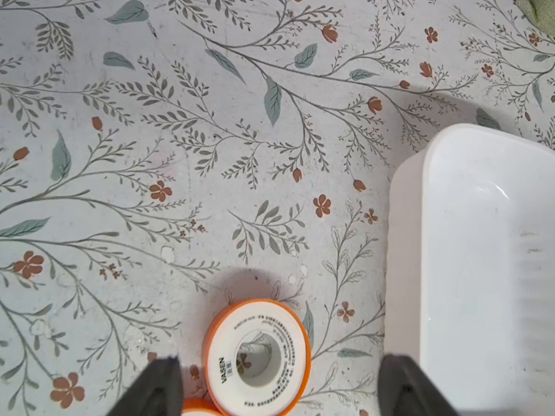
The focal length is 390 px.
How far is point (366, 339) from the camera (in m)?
0.302
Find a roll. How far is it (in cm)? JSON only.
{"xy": [257, 342], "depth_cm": 27.9}
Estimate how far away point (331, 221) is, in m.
0.315
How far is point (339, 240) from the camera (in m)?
0.313
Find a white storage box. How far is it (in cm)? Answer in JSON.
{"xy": [490, 316], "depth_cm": 33.5}
